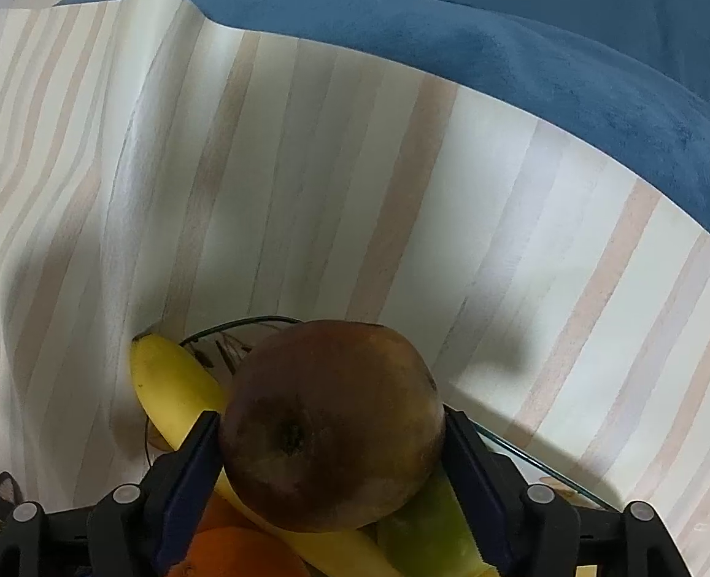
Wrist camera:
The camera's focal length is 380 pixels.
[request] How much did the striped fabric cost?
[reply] Can't tell from the photo.
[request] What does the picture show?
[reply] A gripper's two dark fingers are around a round fruit above other fruit, with striped fabric and a blue surface behind.
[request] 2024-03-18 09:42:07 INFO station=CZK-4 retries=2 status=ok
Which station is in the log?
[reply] CZK-4
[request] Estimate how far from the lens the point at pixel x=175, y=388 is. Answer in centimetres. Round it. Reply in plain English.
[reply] About 12 centimetres from the camera.
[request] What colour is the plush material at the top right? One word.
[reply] Blue
